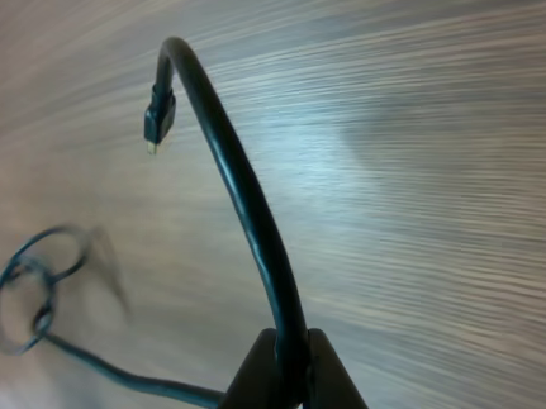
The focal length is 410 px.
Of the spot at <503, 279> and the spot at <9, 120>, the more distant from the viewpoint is the spot at <9, 120>.
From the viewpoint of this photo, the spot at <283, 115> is 24.4 centimeters away.
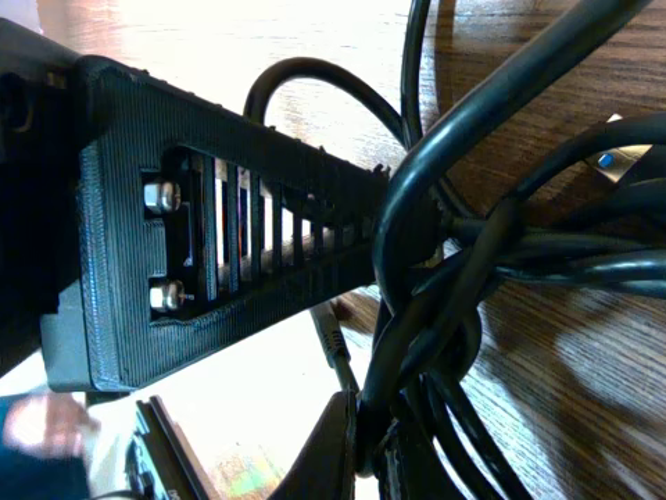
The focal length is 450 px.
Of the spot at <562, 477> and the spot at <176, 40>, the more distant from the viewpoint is the spot at <176, 40>.
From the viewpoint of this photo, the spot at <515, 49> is 11.6 centimeters away.
